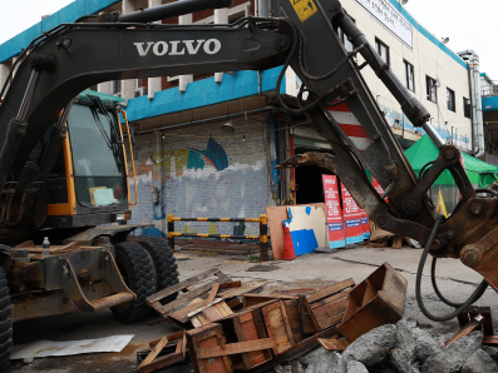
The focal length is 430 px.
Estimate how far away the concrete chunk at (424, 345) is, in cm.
371.8
